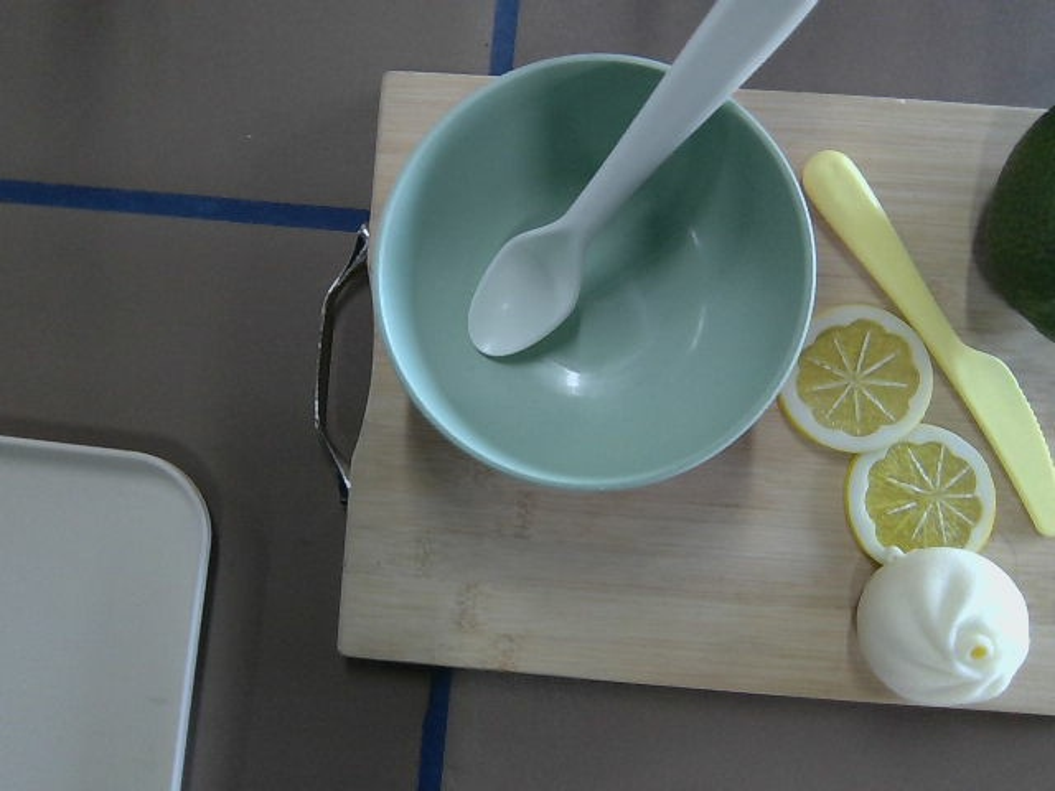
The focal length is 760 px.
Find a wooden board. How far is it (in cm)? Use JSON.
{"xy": [716, 577], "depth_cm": 30.2}
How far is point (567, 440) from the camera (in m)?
0.260
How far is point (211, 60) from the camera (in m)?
0.330
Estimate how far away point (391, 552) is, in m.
0.305
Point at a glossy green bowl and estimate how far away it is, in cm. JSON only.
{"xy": [676, 350], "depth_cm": 27.3}
